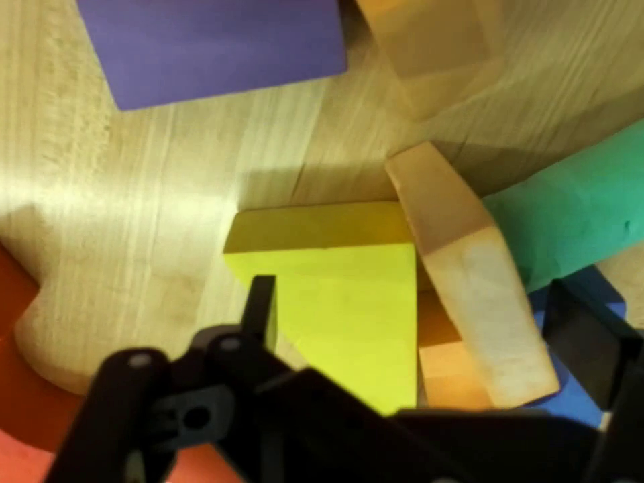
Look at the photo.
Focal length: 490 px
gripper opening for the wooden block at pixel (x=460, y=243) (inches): 1
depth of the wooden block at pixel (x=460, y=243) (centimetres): 14
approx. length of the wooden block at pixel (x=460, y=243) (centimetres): 10
